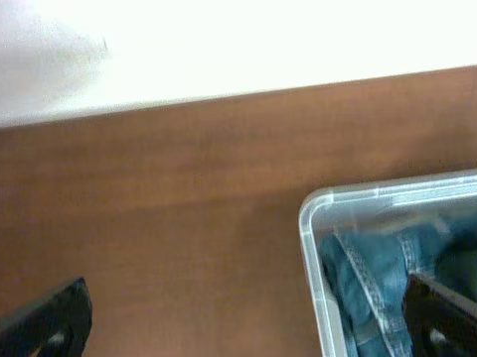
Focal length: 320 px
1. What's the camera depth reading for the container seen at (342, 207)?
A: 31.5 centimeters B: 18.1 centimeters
A
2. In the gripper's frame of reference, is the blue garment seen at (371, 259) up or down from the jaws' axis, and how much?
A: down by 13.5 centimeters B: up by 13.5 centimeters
A
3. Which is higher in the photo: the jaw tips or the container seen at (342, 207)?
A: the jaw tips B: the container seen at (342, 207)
B
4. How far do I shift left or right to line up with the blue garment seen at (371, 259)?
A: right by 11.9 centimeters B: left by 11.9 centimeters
A
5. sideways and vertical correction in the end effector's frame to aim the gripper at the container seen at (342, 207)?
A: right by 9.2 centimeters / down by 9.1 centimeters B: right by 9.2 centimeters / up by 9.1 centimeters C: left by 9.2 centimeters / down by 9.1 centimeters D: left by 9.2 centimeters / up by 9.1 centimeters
A
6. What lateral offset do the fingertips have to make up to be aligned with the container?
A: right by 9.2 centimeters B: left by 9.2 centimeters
A
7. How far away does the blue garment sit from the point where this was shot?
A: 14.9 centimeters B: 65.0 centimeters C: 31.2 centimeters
C
